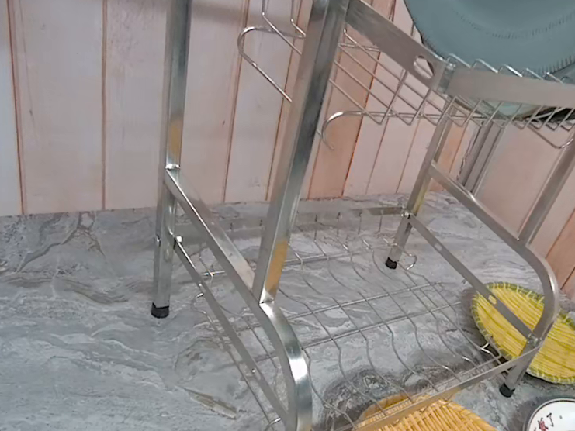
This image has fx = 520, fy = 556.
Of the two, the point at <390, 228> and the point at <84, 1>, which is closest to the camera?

the point at <84, 1>

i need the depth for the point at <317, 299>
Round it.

0.61 m

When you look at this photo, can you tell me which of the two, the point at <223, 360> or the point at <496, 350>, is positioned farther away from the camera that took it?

the point at <496, 350>

